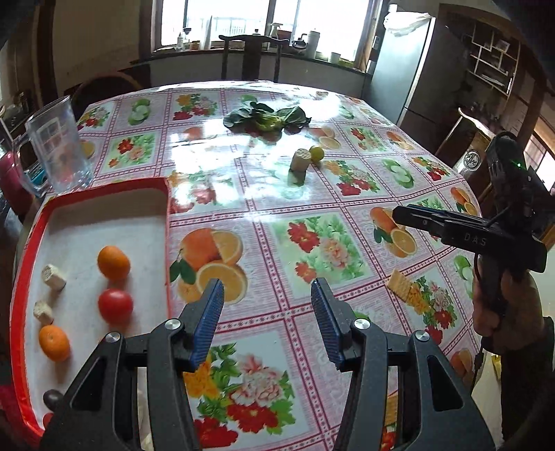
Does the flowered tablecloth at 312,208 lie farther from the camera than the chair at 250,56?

no

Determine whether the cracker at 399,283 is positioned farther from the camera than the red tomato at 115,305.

yes

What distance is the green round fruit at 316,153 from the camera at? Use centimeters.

approximately 33.8 cm

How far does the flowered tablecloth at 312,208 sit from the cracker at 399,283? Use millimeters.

approximately 147 mm

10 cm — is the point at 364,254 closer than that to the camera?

no

